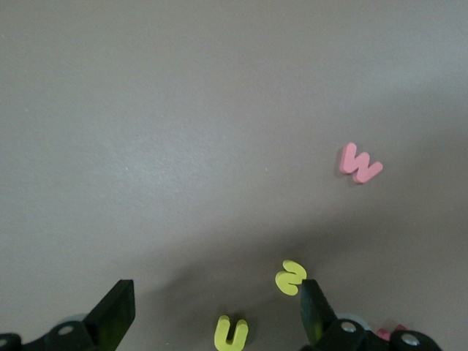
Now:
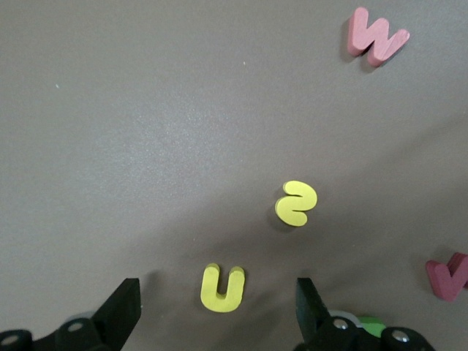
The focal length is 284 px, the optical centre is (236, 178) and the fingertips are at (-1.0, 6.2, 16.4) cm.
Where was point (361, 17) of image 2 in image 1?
[351, 149]
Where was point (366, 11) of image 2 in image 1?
[355, 145]
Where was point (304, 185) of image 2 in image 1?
[298, 265]
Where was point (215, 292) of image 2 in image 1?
[225, 339]
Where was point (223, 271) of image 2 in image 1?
[231, 322]
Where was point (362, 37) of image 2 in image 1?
[350, 164]
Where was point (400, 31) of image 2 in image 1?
[376, 163]
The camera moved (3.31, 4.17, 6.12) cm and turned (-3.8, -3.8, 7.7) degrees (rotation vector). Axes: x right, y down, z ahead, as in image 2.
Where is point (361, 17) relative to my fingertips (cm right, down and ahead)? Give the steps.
Same point in image 1: (351, 149)
Lens distortion: small
Corrected for the turn = (351, 149) rotated by (3.8, 3.8, -7.7) degrees = (368, 112)
Disparity in y = 112 − 17 = 95 px
Pixels from centre = 112 − 178 = -66 px
Depth = (focal length × move down − pixels from centre × move ahead) ÷ disparity = (284 × 4.17 − (-66) × 6.12) ÷ 95 = (1184.28 − (-403.92)) ÷ 95 = 1588.2 ÷ 95 = 16.7 cm
Right of the camera ≈ 7.4 cm
Down from the camera ≈ -9.7 cm
From the fingertips = (right, down, depth) − fingertips = (7.4, -9.7, 16.7) − (-1.0, 6.2, 16.4) = (8.4, -15.9, 0.3) cm
If I closed now, would that point be between the fingertips? no
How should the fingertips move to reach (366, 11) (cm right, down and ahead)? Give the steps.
Same point in image 1: (355, 145)
Lens distortion: small
Corrected for the turn = (355, 145) rotated by (3.8, 3.8, -7.7) degrees = (372, 107)
Disparity in y = 107 − 11 = 96 px
Pixels from centre = 107 − 178 = -71 px
Depth = (focal length × move down − pixels from centre × move ahead) ÷ disparity = (284 × 4.17 − (-71) × 6.12) ÷ 96 = (1184.28 − (-434.52)) ÷ 96 = 1618.8 ÷ 96 = 16.9 cm
Right of the camera ≈ 7.9 cm
Down from the camera ≈ -10.1 cm
From the fingertips = (right, down, depth) − fingertips = (7.9, -10.1, 16.9) − (-1.0, 6.2, 16.4) = (8.9, -16.3, 0.5) cm
If I closed now, would that point be between the fingertips? no
